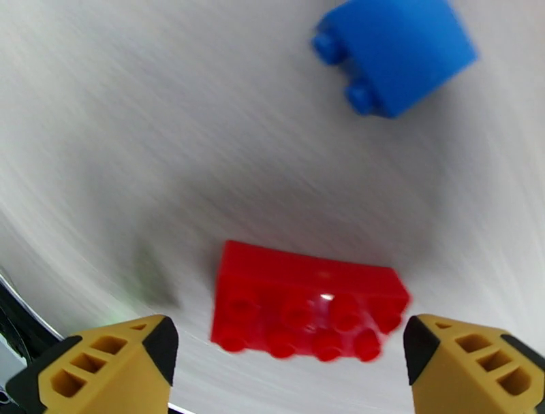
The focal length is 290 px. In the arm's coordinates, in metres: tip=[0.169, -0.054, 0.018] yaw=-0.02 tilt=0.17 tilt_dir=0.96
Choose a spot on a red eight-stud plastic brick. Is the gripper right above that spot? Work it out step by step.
Red eight-stud plastic brick: pixel (306, 310)
Spot straight below the gripper: (287, 342)
Error right in the image ≈ 0.004 m
Error up in the image ≈ 0.020 m
Image right, in the arm's axes = (cos(yaw), sin(yaw)) = (cos(-0.02), sin(-0.02)) = (1.000, -0.020)
Image up, in the arm's axes = (-sin(yaw), cos(yaw)) = (0.020, 1.000)
Move = error right · image right + error up · image up = 0.004 · (1.000, -0.020) + 0.020 · (0.020, 1.000) = (0.004, 0.020) m
New position = tip + move = (0.169, -0.054) + (0.004, 0.020) = (0.173, -0.034) m
Distance to move = √(0.004² + 0.020²) = 0.02040 m
Lined up (within 0.02 m)? 0.02040 ≥ 0.02, so no
